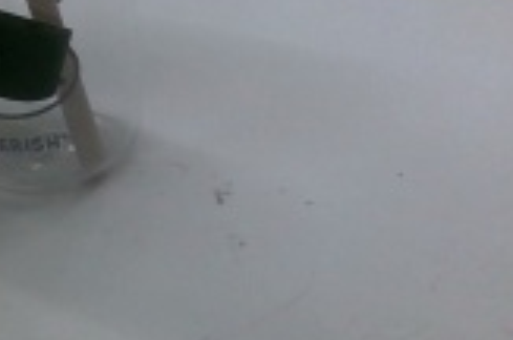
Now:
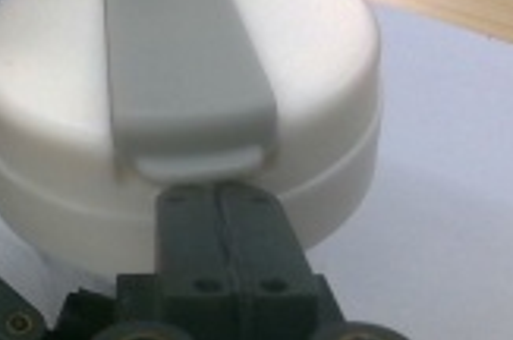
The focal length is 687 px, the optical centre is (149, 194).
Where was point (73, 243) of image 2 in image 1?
out of view
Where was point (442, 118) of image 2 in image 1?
[265, 3]
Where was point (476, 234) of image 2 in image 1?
[284, 65]
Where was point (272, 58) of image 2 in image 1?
out of view
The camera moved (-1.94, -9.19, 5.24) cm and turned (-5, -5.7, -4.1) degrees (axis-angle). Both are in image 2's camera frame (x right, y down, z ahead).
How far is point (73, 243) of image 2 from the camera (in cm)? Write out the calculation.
Same point in image 1: out of view, so can't triangulate
Estimated depth ≈ 10.1 cm
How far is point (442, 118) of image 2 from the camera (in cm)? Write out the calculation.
Same point in image 1: (265, 3)
Lens distortion: small
Without the rotation = (265, 3) rotated by (5, 5.7, 4.1) degrees = (358, -57)
Parallax in y = -57 − 118 = -175 px
Pixels from centre = -57 − 194 = -251 px
Depth = (focal length × move down − pixels from centre × move ahead) / parallax = (687 × (-9.19) − (-251) × 5.24) / (-175) = (-6313.53 − (-1315.24)) / (-175) = -4998.29 / (-175) = 28.6 cm
